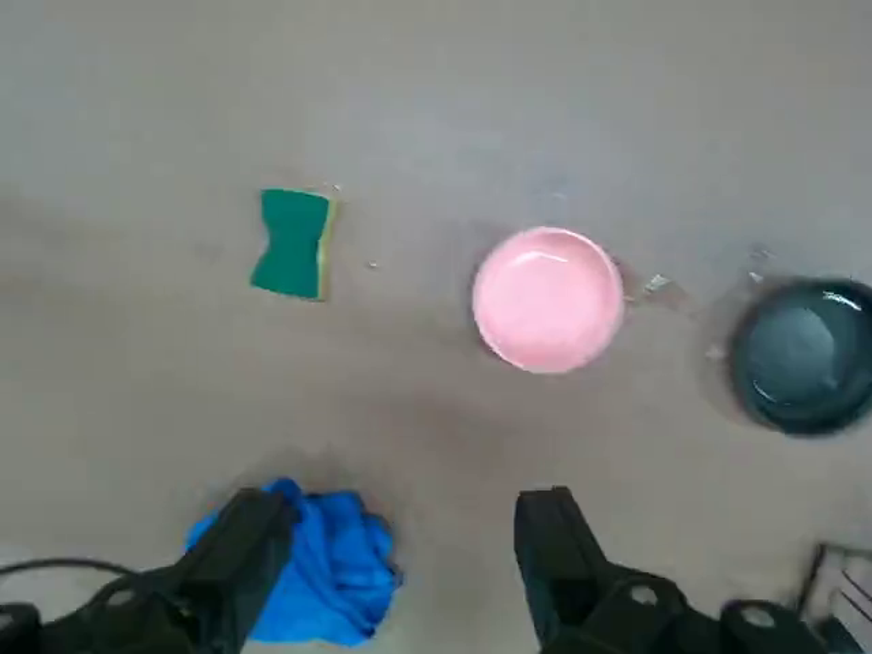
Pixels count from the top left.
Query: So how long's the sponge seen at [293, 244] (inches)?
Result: 4.1 inches
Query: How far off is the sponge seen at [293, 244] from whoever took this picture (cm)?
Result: 52.5 centimetres
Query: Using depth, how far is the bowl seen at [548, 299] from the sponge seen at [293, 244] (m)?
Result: 0.259 metres
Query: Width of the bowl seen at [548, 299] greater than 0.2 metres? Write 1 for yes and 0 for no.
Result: 0
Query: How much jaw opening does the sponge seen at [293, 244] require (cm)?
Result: 6.2 centimetres
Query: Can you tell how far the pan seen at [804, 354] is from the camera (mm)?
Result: 542 millimetres
